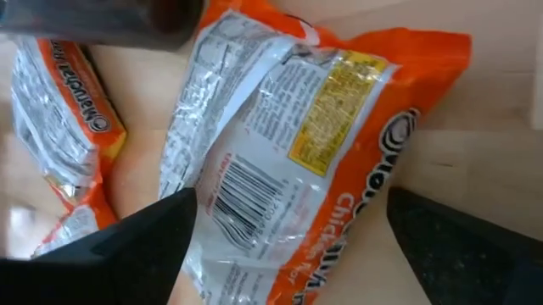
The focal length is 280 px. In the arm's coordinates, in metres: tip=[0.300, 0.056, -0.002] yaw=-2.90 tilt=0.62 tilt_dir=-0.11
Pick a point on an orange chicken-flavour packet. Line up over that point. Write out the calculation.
Orange chicken-flavour packet: pixel (297, 144)
Going straight down, the gripper lands at: (299, 197)
Error right in the image ~ 0.006 m
Error up in the image ~ 0.023 m
Image right, in the arm's axes = (cos(yaw), sin(yaw)) = (cos(-2.90), sin(-2.90)) = (-0.971, -0.239)
Image up, in the arm's axes = (-sin(yaw), cos(yaw)) = (0.239, -0.971)
Move = error right * image right + error up * image up = 0.006 * (-0.971, -0.239) + 0.023 * (0.239, -0.971) = (0.000, -0.024) m
Goal = tip + move = (0.300, 0.056) + (0.000, -0.024) = (0.300, 0.032) m
Length of the move = sqrt(0.000**2 + (-0.024)**2) = 0.024 m
Lined up already (within 0.02 m)? 0.024 >= 0.02, so no
